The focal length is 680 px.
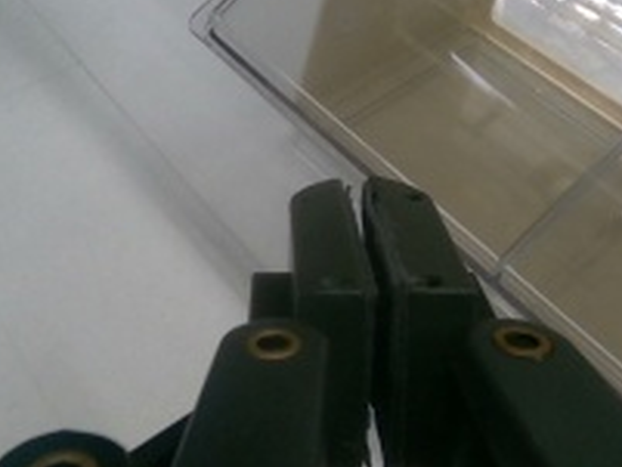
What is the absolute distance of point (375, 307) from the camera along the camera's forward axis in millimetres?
80

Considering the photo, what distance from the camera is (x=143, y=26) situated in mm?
347

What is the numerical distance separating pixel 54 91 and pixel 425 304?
0.287 meters

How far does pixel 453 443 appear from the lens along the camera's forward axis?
80 mm

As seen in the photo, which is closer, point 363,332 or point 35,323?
point 363,332

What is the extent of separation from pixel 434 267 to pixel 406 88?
25.5 cm

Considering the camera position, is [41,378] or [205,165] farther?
[205,165]

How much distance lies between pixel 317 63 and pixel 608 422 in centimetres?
24.7

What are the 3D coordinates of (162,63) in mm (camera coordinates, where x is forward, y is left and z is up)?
(332, 75, 86)

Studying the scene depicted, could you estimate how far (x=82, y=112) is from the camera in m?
0.310

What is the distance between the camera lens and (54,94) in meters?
0.316

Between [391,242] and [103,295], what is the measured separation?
0.194 metres

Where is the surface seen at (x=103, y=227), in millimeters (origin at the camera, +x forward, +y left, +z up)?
(276, 86, 3)

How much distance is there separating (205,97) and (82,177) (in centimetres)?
7.1

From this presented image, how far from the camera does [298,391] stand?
0.214 ft

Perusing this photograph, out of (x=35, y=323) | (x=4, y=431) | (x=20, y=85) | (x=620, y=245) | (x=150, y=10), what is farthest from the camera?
(x=150, y=10)

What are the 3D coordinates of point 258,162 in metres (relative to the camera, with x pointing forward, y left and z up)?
(0.299, 0.024, 0.032)

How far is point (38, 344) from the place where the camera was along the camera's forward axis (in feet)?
0.805

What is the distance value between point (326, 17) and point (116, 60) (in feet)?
0.395

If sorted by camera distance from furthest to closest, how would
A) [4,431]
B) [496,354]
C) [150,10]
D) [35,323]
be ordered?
1. [150,10]
2. [35,323]
3. [4,431]
4. [496,354]

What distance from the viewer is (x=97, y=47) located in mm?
336

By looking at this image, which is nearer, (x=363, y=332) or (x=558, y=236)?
(x=363, y=332)

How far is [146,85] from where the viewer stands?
1.059ft
